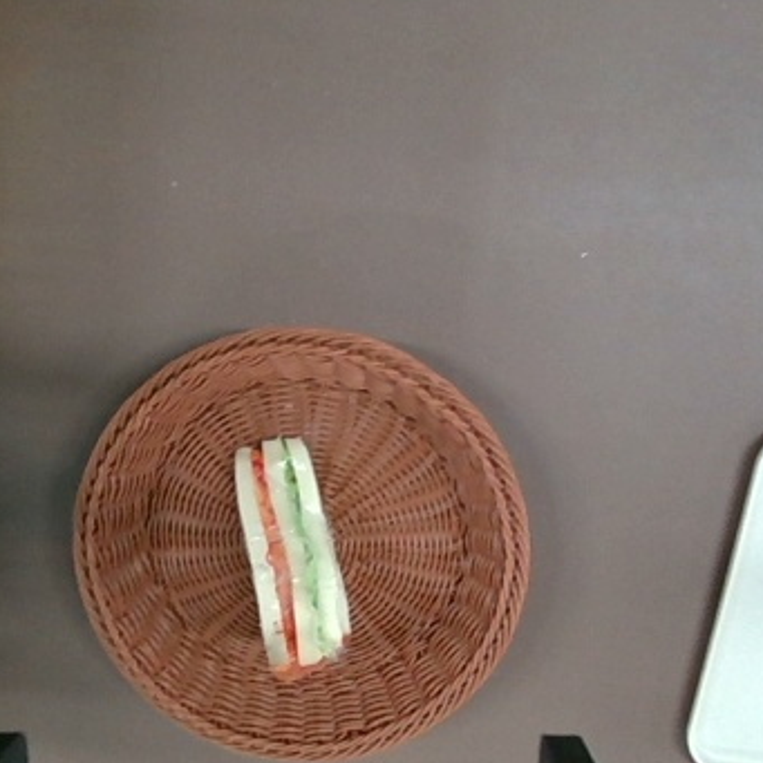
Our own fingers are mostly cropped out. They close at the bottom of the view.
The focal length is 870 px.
what's the side-to-side gap from the fingers to the sandwich
No need to be exact. Don't use digits.
left three centimetres
Question for the scene: gripper goes 80 centimetres ahead in its facing direction — is the sandwich still beyond it?
no
